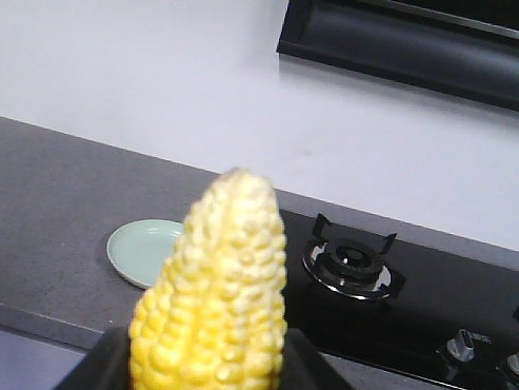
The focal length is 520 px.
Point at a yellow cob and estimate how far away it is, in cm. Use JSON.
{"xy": [208, 327], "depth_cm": 10.5}
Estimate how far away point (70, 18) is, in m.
1.11
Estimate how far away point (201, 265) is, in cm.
10.7
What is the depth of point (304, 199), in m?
1.20
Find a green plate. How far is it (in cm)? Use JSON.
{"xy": [138, 248], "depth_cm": 90.5}
